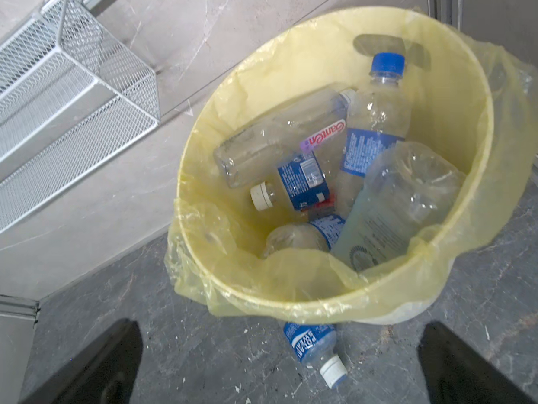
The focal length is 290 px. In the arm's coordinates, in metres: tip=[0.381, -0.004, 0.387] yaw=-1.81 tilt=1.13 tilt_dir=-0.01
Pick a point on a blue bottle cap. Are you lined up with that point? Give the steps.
Blue bottle cap: pixel (389, 63)
Going straight down, the gripper lands at: (405, 371)
Gap right in the picture ≈ 0.069 m (measured in the arm's xy plane; from this camera angle, the point appears left of the landing spot)
Gap up in the picture ≈ 0.224 m
Picture right, in the arm's axes = (cos(yaw), sin(yaw)) = (cos(-1.81), sin(-1.81)) = (-0.237, -0.972)
Picture up, in the arm's axes = (-sin(yaw), cos(yaw)) = (0.972, -0.237)
Move = gap right × picture right + gap up × picture up = 0.069 × (-0.237, -0.972) + 0.224 × (0.972, -0.237) = (0.201, -0.120) m
New position = tip + move = (0.381, -0.004) + (0.201, -0.120) = (0.582, -0.124) m
Length of the move = √(0.201² + (-0.120)²) = 0.234 m
Lined up (within 0.02 m)? 0.234 ≥ 0.02, so no
